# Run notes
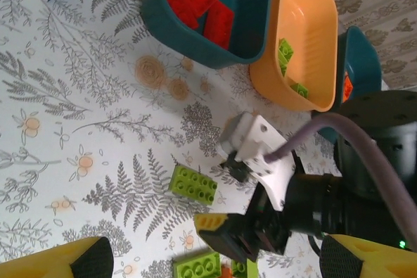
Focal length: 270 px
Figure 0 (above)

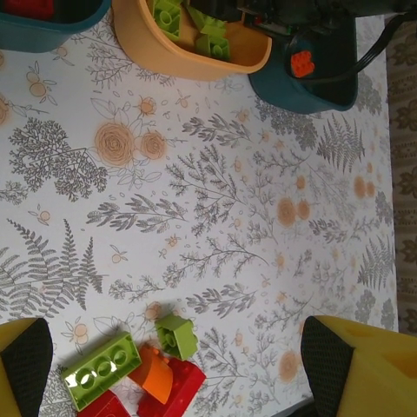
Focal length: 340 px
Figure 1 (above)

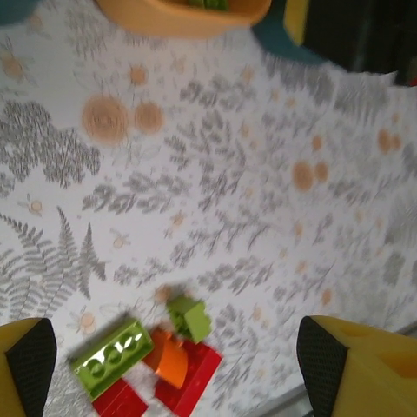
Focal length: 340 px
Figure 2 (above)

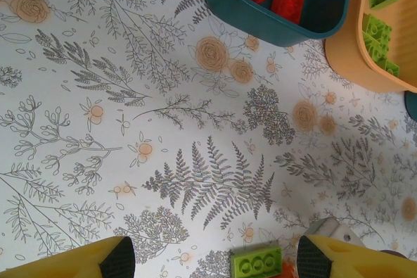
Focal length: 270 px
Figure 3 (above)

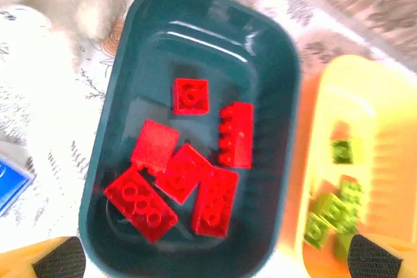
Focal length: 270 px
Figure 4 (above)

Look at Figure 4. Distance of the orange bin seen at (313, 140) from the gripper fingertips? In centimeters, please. 19.9 cm
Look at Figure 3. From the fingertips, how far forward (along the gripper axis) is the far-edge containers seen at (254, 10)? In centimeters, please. 22.6 cm
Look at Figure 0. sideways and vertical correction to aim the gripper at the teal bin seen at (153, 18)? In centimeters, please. 6.7 cm to the left and 7.0 cm up
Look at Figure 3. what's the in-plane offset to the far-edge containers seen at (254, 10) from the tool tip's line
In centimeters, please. 4.0 cm to the right and 7.6 cm up
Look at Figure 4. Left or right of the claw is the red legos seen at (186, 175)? left
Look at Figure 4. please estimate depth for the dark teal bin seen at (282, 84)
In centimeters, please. 27.7 cm
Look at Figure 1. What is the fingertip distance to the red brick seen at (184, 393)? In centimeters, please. 24.5 cm
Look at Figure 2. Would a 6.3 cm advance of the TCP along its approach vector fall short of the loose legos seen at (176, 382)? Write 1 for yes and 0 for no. 1
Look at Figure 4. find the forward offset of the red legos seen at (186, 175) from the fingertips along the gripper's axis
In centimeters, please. 15.1 cm
